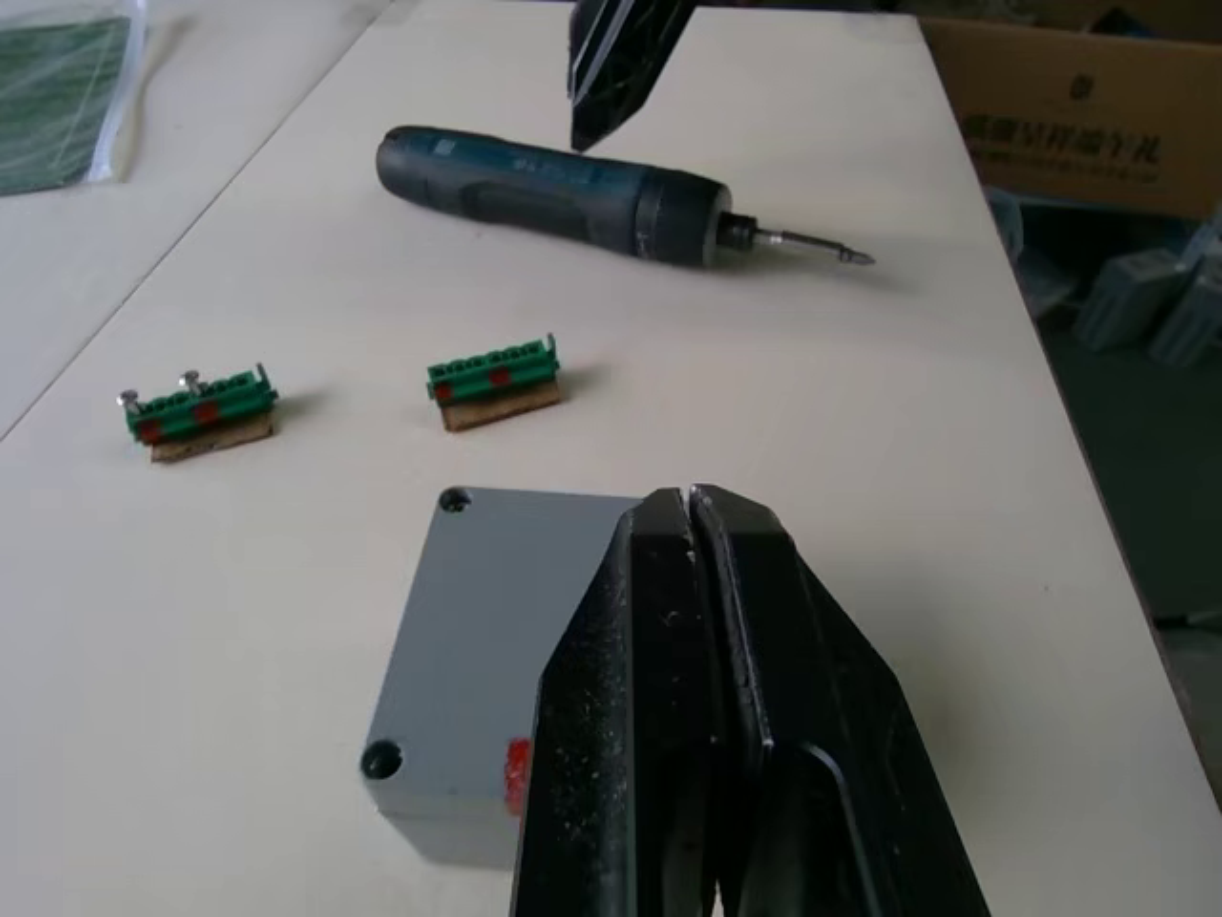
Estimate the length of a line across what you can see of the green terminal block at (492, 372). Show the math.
Actual size ≈ 4.9 cm
Opposite edges: (428, 390), (557, 356)
Apparent size = sqrt((557 - 428)^2 + (390 - 356)^2) = 133 px
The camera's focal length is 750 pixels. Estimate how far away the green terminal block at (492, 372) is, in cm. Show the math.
Depth = focal length * actual size / apparent size = 750 * 4.9 / 133 = 27.6 cm
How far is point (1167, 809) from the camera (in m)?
0.19
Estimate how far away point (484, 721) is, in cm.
14.8
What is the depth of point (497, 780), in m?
0.14
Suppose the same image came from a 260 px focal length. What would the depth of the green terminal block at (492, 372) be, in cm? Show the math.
Depth = focal length * actual size / apparent size = 260 * 4.9 / 133 = 9.6 cm
